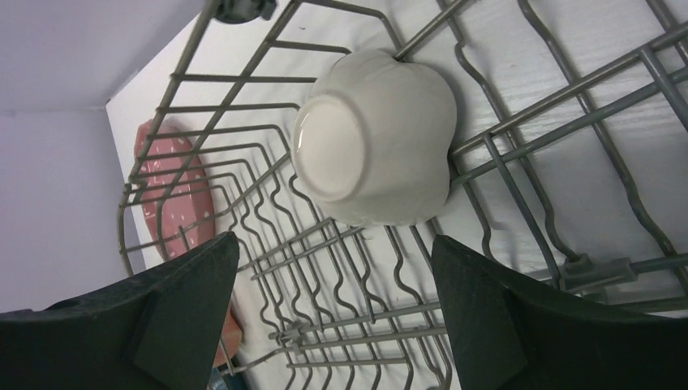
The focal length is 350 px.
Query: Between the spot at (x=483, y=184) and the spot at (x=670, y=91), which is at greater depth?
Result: the spot at (x=483, y=184)
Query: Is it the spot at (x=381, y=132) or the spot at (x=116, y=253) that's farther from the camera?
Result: the spot at (x=116, y=253)
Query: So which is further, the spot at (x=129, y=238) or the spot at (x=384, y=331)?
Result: the spot at (x=129, y=238)
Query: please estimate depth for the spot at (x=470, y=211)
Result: roughly 17.3 cm
